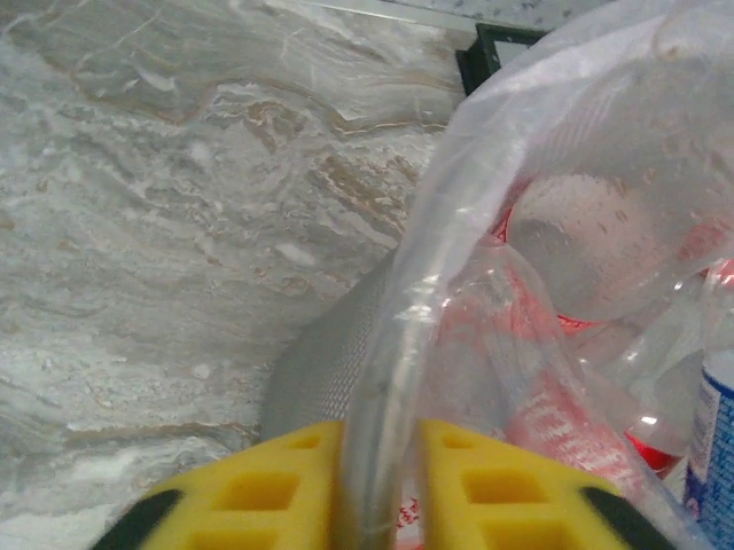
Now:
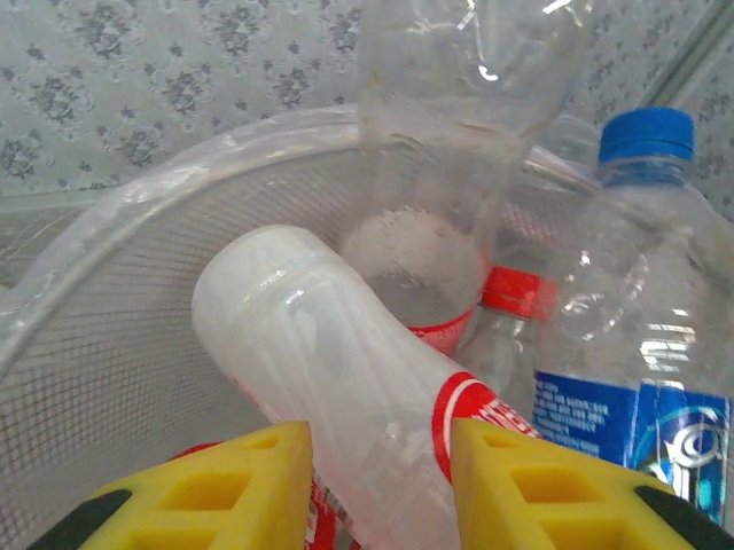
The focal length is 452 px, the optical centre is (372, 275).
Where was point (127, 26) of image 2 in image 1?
out of view
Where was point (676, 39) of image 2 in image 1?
out of view
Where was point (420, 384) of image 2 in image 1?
moved
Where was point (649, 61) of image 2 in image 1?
out of view
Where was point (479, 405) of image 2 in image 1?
moved
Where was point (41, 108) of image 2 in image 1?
out of view
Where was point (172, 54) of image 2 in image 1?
out of view
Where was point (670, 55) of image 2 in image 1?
out of view
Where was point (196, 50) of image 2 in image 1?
out of view
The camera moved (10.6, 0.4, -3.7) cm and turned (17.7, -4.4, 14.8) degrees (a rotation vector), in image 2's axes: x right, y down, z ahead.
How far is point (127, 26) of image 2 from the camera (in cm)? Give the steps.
Same point in image 1: out of view, so can't triangulate
Depth: about 40.1 cm
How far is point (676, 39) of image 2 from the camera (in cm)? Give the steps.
Same point in image 1: out of view, so can't triangulate
Depth: about 65.5 cm
